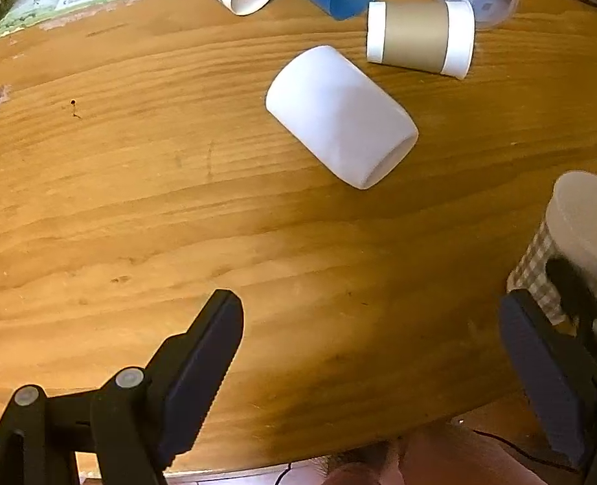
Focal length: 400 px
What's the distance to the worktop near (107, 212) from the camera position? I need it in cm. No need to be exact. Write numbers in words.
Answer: Twenty-seven centimetres
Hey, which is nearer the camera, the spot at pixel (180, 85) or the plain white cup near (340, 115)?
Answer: The plain white cup near (340, 115)
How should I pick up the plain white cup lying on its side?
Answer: Grip gently across its sides.
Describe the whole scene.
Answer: A wooden table with a curved edge fills most of the view, with a plain white cup lying on its side and a white cup with a brown band behind it. A checkered cup is at the right, and parts of other items show along the top edge. Two dark gripper fingers reach in from the bottom, and part of a person is visible below the table edge.
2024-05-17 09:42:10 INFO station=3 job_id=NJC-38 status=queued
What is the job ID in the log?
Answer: The job ID is NJC-38.
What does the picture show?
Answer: A dark gripper is held over a wooden table with several cups on it.
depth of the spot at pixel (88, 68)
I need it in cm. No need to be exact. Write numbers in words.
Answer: Thirty-one centimetres
